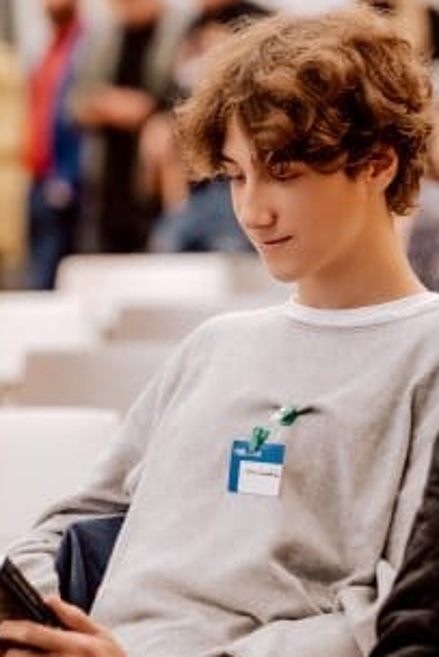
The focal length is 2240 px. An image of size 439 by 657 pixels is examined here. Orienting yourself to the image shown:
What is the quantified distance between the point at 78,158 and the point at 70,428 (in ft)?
22.2

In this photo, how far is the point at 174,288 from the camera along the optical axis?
18.9 feet

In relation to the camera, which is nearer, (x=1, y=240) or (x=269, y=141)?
(x=269, y=141)

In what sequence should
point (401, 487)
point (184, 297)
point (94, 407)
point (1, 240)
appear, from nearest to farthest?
point (401, 487)
point (94, 407)
point (184, 297)
point (1, 240)

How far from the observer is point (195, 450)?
2.50m

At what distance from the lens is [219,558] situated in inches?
94.7

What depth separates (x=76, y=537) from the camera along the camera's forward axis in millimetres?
2588

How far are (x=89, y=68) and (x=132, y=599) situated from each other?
7.03 m

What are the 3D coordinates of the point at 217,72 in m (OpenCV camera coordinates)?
(0.00, -0.29, 2.54)

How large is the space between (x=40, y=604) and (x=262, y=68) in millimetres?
652

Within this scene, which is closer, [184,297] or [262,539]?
[262,539]

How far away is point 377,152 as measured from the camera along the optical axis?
250 cm

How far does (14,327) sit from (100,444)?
2086 mm

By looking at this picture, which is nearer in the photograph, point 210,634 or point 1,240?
point 210,634

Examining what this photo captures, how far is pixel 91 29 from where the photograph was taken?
31.8 feet

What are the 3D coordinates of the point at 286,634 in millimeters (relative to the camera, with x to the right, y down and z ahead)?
(69, 315, 2295)

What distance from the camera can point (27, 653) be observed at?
2.28 meters

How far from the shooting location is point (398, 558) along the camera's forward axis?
7.66 ft

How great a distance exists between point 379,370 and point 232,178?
0.29m

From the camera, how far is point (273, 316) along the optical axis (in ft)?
8.37

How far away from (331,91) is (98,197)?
22.6ft

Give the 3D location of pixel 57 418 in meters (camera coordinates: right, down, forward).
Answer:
(-0.23, 0.13, 3.21)

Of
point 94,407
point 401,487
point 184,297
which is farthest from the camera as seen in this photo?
point 184,297
